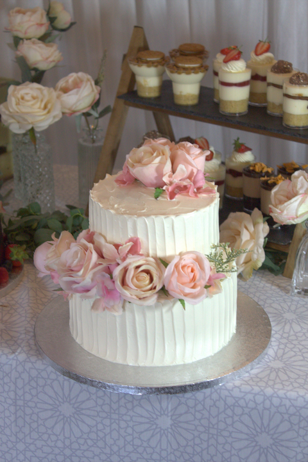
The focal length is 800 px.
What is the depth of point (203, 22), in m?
1.580
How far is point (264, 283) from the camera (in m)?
1.237
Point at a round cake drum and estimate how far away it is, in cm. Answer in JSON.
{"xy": [154, 377], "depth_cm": 97.1}
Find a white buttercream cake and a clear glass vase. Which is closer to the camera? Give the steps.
White buttercream cake: at (167, 314), depth ~ 97.1 cm
Clear glass vase: at (88, 161), depth ~ 151.2 cm
Compare the depths: 97.1 < 151.2
Closer to the camera: white buttercream cake
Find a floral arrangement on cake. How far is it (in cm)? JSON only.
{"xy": [130, 272], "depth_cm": 92.3}
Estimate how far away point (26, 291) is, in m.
1.222
